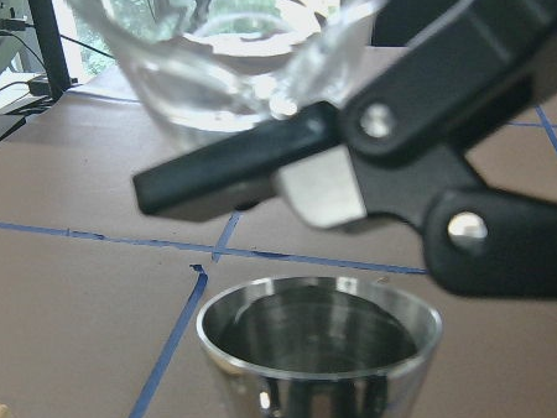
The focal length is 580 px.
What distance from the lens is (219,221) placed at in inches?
25.77

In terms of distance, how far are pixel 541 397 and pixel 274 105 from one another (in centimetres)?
38.7

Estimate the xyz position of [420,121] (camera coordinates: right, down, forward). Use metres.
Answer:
(0.027, -0.017, 0.111)

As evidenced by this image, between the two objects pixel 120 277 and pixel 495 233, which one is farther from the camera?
pixel 120 277

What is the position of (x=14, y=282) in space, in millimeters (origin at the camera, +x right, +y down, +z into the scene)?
(-261, 73, 565)

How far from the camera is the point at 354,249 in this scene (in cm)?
60.8

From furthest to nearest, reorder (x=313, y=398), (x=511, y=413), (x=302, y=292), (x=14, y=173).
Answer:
(x=14, y=173), (x=511, y=413), (x=302, y=292), (x=313, y=398)

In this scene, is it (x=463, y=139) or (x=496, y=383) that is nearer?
(x=463, y=139)

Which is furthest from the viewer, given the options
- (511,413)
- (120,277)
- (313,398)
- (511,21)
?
(120,277)

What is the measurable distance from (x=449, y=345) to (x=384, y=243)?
155 mm

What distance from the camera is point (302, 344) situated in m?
0.201

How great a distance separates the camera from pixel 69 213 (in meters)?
0.677

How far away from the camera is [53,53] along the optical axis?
1071mm

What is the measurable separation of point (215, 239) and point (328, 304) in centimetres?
43.6

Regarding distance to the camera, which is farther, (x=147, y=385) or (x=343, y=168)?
(x=147, y=385)

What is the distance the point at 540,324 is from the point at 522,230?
1.495 ft

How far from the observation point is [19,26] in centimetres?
106.8

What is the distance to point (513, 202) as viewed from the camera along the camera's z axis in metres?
0.106

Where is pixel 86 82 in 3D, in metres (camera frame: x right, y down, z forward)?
(-0.374, -0.246, 1.112)

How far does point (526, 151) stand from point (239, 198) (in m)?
0.758

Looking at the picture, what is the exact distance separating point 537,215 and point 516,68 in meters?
0.027

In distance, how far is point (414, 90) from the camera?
112 millimetres

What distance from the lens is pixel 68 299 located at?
0.542 metres
